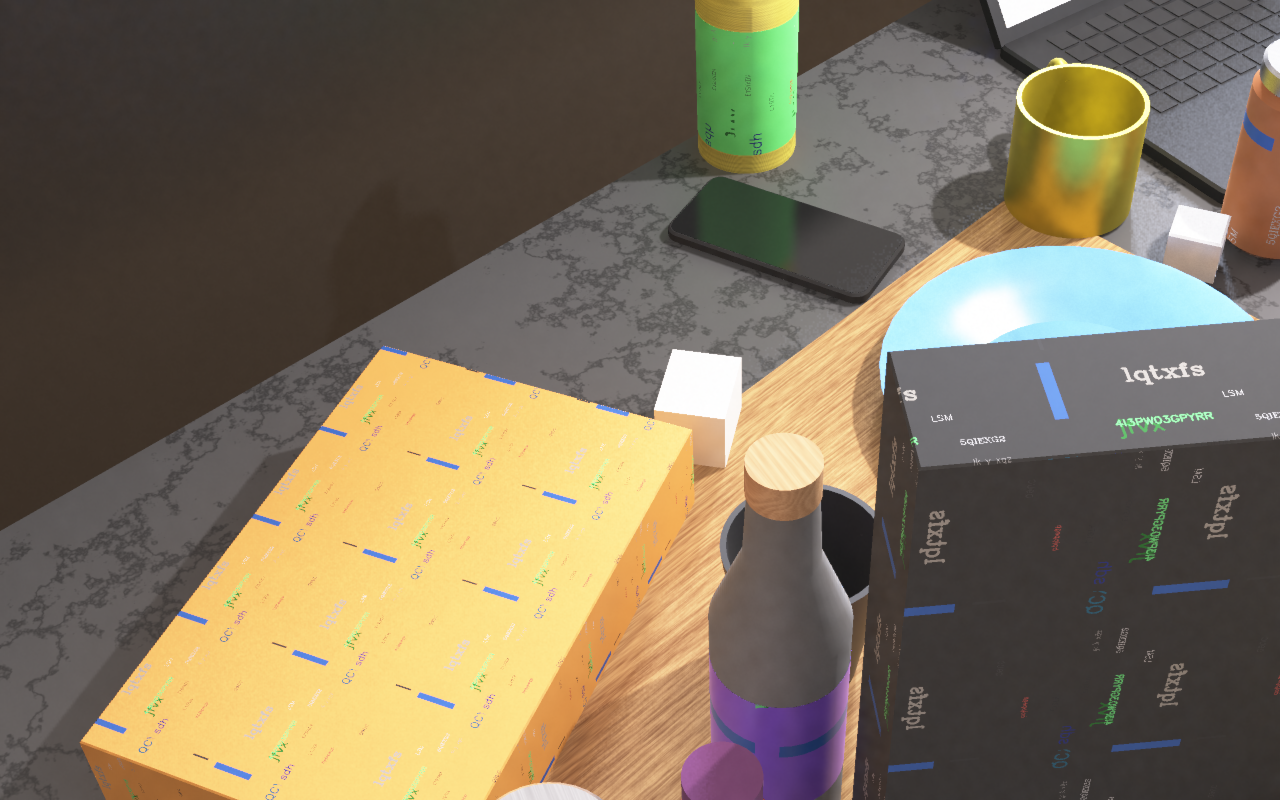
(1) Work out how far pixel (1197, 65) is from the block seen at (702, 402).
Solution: 49.5 centimeters.
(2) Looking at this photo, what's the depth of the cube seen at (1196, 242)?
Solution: 104.7 centimeters.
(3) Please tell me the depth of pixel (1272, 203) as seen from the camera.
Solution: 104.7 centimeters.
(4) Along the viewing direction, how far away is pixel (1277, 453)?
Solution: 55.4 centimeters.
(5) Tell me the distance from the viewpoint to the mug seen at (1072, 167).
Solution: 106.3 centimeters.
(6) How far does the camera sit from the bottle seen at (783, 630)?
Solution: 69.2 centimeters.
